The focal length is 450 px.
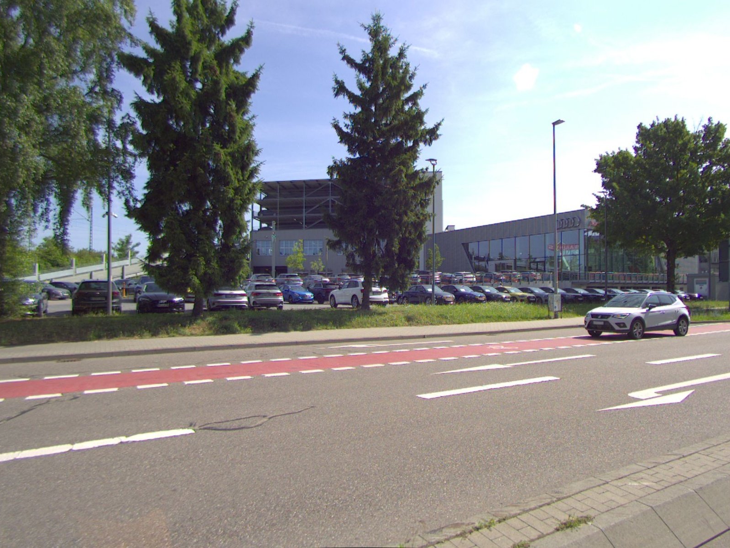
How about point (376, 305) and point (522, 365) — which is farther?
point (376, 305)

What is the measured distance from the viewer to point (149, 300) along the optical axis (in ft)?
60.5

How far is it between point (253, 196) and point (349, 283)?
399 inches

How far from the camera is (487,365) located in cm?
878

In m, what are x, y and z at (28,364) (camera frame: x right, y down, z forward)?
(-7.21, 1.85, 9.67)

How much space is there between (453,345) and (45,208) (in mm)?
13338

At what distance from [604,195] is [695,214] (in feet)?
24.0

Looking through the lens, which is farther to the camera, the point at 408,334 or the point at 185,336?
the point at 408,334

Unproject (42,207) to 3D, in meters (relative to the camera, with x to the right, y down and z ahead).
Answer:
(-10.24, -2.04, 14.37)

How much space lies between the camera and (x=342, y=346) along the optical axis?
491 inches

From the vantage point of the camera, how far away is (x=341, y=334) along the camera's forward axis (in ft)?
48.8

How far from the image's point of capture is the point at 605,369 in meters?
8.10

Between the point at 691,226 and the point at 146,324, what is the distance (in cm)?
3285

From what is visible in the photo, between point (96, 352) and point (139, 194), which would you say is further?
point (139, 194)

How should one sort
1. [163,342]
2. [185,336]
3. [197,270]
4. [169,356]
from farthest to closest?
[197,270] → [185,336] → [163,342] → [169,356]

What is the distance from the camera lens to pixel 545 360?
922 cm

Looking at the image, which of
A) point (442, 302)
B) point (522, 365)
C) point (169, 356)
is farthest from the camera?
point (442, 302)

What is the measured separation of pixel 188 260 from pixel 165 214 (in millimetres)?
1578

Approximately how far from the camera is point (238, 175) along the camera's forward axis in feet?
51.4

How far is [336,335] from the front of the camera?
48.5 feet

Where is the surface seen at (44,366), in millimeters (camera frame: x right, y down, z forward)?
(-6674, 1843, 9401)

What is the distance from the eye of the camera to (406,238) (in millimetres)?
20257

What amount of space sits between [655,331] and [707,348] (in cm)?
566
